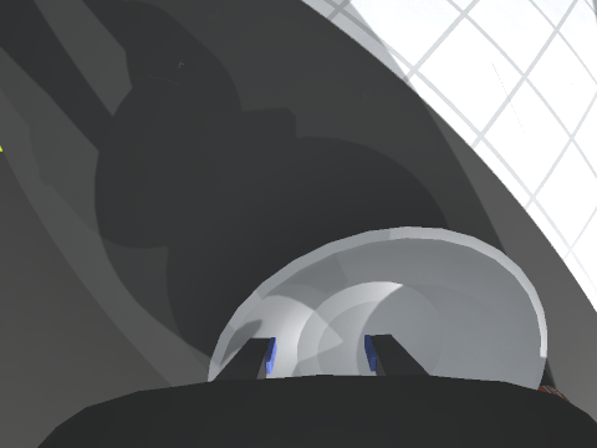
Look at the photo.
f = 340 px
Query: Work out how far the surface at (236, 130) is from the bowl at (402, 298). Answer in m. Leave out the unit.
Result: 0.090
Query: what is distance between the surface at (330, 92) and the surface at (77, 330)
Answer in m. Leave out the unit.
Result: 0.356
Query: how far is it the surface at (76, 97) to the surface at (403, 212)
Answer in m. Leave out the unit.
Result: 0.146
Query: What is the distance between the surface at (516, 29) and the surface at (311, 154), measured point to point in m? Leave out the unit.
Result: 0.109
